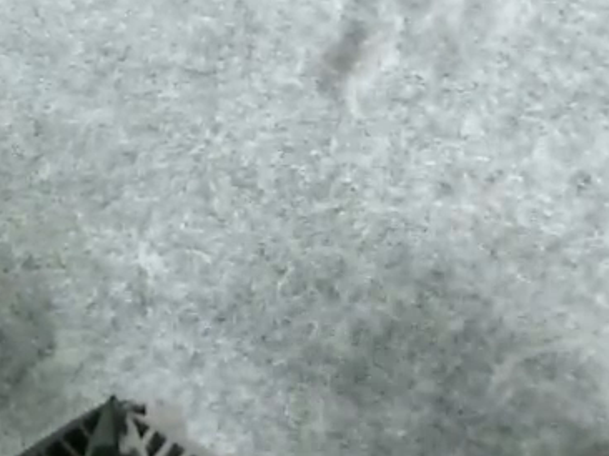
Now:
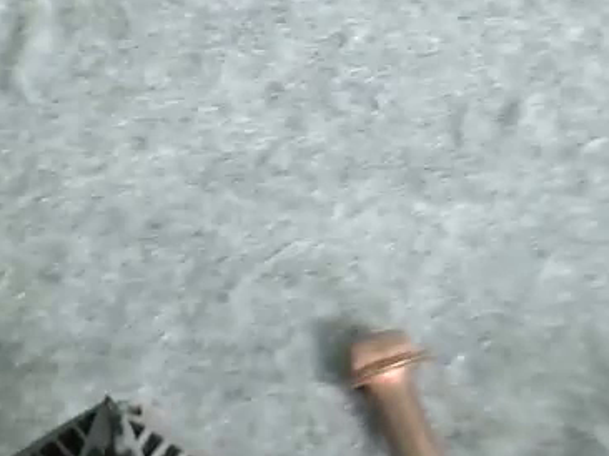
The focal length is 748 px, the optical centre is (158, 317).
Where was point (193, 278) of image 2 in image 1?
[461, 339]
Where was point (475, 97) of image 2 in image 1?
out of view
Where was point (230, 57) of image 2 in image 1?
[548, 132]
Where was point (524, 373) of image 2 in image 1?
out of view
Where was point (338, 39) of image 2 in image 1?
out of view
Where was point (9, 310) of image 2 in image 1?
[279, 308]
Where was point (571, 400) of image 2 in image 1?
out of view
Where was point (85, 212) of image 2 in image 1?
[373, 237]
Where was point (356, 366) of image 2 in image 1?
out of view
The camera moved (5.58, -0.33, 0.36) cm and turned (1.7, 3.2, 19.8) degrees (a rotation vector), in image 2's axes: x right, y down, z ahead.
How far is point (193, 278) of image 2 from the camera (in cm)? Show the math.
Match in image 1: (461, 339)
Lens distortion: small
With the camera's turn undone = (461, 339) rotated by (-1.7, -3.2, -19.8) degrees = (408, 265)
Disparity in x = 408 - 193 = 215 px
Pixels from centre = 408 - 158 = 250 px
Depth = (focal length · move right - pixels from centre · move ahead) / disparity = (748 · 5.58 - 250 · 0.36) / 215 = (4173.84 - 90) / 215 = 4083.84 / 215 = 19.0 cm
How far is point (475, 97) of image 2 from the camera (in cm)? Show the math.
Match in image 1: out of view, so can't triangulate
Depth ≈ 22.0 cm
